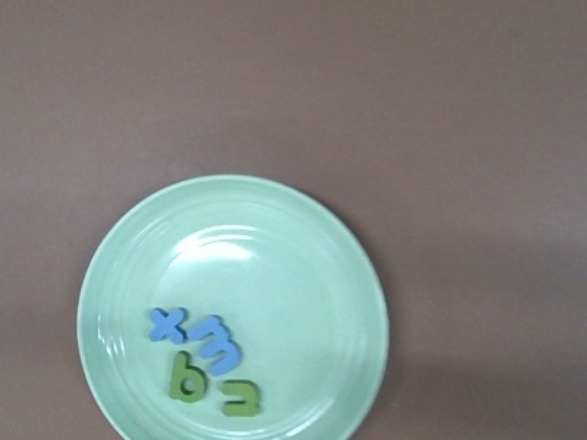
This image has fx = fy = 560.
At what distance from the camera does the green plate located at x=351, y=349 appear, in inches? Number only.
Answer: 14.1
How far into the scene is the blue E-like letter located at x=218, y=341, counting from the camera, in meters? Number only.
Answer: 0.364
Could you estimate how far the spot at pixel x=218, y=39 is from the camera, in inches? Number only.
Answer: 14.8
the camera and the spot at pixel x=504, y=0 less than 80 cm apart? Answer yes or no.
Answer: Yes.
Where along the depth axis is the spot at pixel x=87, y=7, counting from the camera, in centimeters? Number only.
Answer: 38.3
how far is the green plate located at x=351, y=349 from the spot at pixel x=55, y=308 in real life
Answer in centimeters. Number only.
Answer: 20.8
